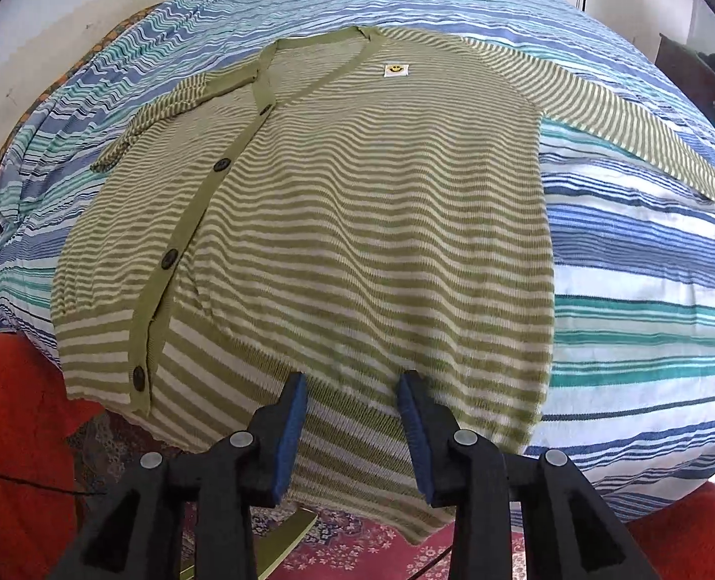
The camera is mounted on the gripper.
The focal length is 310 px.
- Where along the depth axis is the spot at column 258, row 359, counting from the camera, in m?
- 0.130 m
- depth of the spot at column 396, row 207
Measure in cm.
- 15.4 cm
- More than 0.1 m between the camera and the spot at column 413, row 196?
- yes
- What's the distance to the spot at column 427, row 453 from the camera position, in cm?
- 7.3 cm
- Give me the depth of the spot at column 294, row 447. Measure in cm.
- 8.5 cm
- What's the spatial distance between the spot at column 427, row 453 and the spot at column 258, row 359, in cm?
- 8.6 cm
